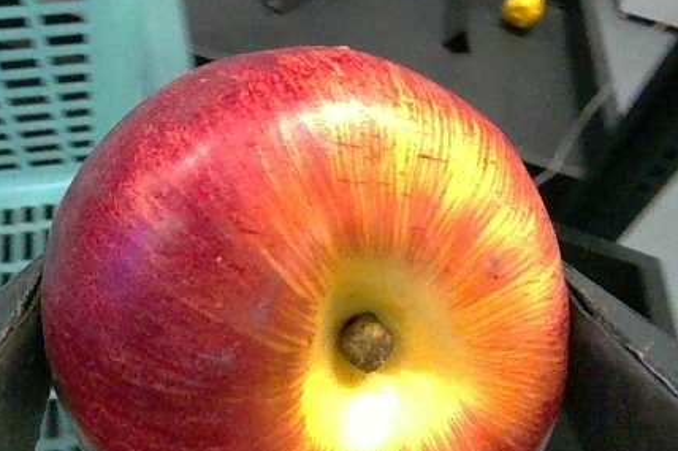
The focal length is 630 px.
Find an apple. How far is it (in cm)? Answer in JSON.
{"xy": [265, 230], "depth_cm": 7.0}
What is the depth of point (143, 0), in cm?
29.4
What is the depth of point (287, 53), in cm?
8.5
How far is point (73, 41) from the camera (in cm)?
35.2
